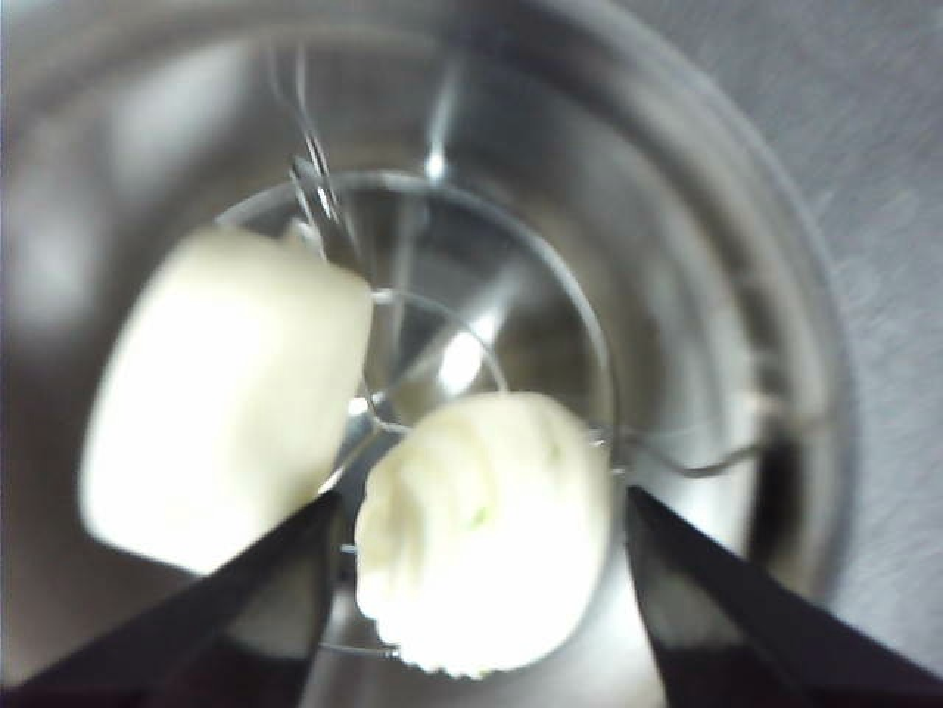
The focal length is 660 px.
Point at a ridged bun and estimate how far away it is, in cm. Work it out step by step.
Location: (486, 531)
Opposite edges: (483, 394), (483, 674)
Apparent span = 674 - 394 = 280 px
Physical span ~ 5.1 cm
Distance = focal length * physical span / apparent span = 660 * 5.1 / 280 = 12.0 cm
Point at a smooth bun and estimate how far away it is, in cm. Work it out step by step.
Location: (223, 398)
Opposite edges: (170, 565), (277, 243)
Apparent span = sqrt((277 - 170)**2 + (565 - 243)**2) = 339 px
Physical span ~ 5.8 cm
Distance = focal length * physical span / apparent span = 660 * 5.8 / 339 = 11.3 cm
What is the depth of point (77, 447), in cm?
18.9
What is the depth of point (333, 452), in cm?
12.5
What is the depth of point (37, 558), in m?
0.177
